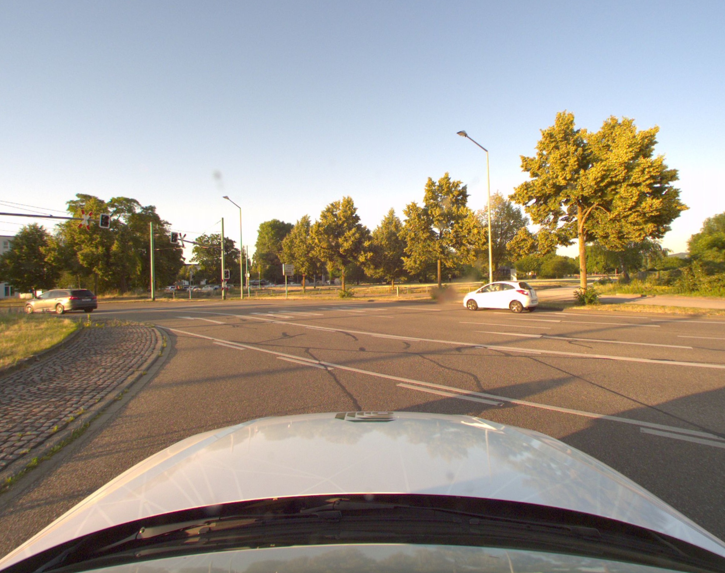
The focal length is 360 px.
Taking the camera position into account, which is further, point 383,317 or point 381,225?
point 381,225

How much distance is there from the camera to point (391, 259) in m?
39.7

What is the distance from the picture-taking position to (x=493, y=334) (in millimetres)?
9957

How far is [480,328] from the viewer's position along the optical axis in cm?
1126

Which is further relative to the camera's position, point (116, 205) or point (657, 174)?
point (116, 205)

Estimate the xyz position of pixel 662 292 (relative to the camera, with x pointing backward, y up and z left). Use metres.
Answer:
(-24.34, -0.40, -20.28)

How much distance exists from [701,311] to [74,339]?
72.4 feet

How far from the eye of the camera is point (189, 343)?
30.1 ft

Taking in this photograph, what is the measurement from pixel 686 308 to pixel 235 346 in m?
19.4

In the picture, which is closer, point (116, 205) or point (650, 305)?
point (650, 305)

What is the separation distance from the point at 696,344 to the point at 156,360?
11.7 meters

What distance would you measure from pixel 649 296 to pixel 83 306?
112 feet

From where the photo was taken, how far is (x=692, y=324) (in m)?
11.9

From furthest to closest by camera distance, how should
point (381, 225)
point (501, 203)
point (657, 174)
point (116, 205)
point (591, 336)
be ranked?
point (116, 205)
point (381, 225)
point (501, 203)
point (657, 174)
point (591, 336)

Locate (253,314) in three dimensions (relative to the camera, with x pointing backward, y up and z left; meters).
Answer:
(-17.87, -1.36, 5.44)

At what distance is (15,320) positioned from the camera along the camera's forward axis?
13783 mm

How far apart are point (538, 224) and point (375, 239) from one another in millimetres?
19146

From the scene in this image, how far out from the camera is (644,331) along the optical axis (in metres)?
10.5

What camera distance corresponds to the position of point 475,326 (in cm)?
1186

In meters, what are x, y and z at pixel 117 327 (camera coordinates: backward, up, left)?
(-12.32, -1.40, 8.48)

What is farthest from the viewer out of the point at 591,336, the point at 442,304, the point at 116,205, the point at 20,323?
the point at 116,205

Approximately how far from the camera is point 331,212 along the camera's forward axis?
33.6m

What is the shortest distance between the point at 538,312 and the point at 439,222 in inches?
414
